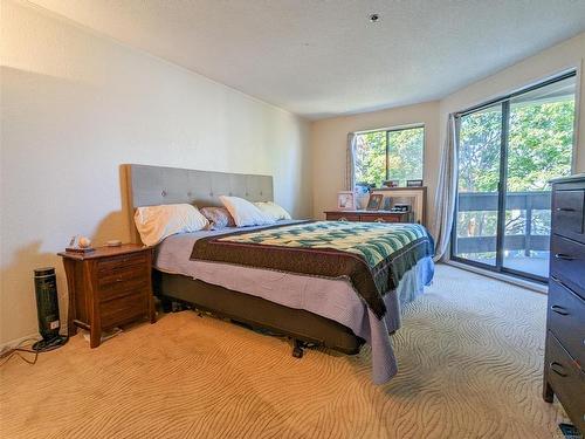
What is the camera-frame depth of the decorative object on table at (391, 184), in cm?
469.5
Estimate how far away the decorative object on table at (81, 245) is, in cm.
209.4
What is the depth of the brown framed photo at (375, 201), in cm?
468.8
